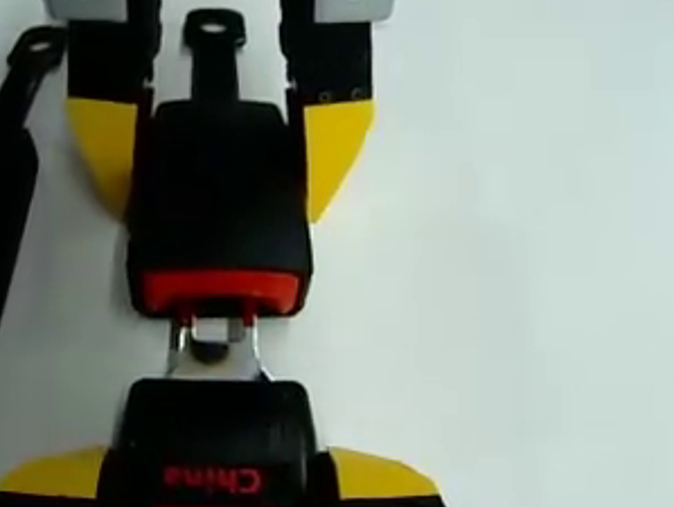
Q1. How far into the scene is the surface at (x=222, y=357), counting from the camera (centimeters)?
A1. I'd say 13.9 centimeters.

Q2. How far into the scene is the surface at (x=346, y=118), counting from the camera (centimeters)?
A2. I'd say 14.2 centimeters.

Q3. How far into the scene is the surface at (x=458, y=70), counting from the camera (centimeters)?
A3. I'd say 23.8 centimeters.

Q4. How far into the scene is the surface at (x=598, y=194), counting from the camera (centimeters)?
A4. I'd say 22.3 centimeters.

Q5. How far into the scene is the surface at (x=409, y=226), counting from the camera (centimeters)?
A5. I'd say 18.3 centimeters.

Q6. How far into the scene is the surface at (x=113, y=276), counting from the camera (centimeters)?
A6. I'd say 14.5 centimeters.

